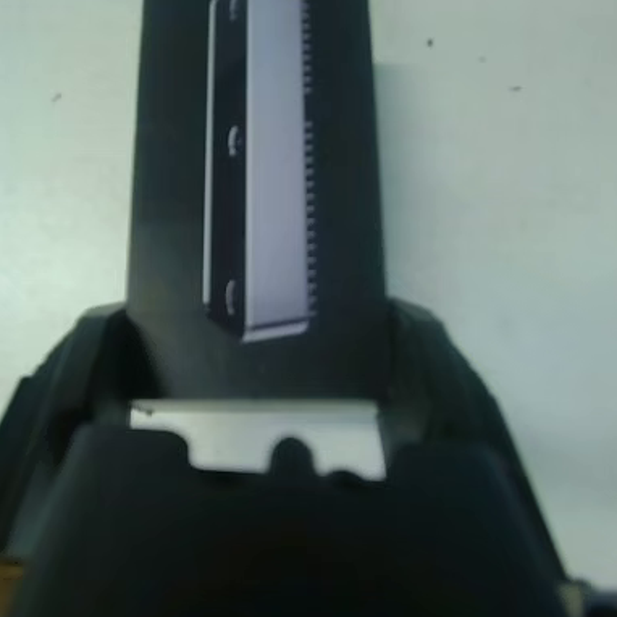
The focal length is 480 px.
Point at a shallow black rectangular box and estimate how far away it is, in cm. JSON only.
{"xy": [257, 273], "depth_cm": 10.0}
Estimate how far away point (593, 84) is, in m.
0.153
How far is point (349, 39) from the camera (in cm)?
11.0
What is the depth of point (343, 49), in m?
0.110
